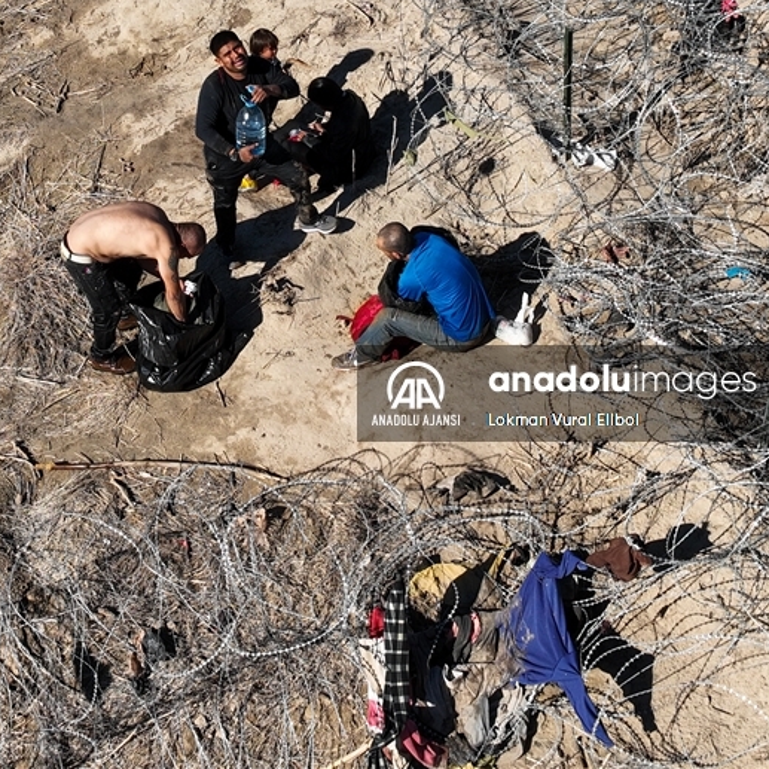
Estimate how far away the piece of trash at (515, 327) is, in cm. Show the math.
Edges: (525, 292), (525, 346)
True size ≈ 35.5 cm
Size in pixels = 346 − 292 = 54 px
Focal length ≈ 1310 px
Depth = focal length × true size ÷ size in pixels = 1310 × 35.5 ÷ 54 = 861.2 cm
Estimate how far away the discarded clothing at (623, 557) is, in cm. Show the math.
Edges: (602, 545), (638, 577)
True size ≈ 26.4 cm
Size in pixels = √((638 − 602)² + (577 − 545)²) = 48 px
Depth = focal length × true size ÷ size in pixels = 1310 × 26.4 ÷ 48 = 720.5 cm
